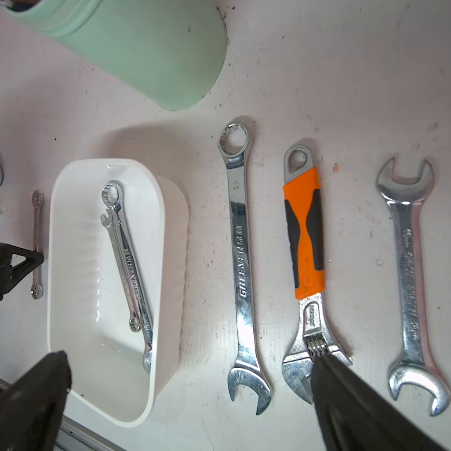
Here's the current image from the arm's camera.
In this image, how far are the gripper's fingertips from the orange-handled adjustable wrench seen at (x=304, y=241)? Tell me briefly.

It's 0.154 m.

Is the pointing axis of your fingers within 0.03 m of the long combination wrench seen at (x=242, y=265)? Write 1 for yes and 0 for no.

0

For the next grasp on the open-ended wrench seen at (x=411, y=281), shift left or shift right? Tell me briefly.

right

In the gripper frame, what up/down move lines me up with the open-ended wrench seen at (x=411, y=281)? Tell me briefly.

The gripper should go 0.031 m down.

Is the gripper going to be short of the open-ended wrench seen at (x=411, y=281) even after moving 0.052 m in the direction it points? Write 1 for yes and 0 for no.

1

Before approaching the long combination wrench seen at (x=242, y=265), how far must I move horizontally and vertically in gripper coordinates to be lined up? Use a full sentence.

It's 0.043 m to the right and 0.056 m down in the gripper's frame.

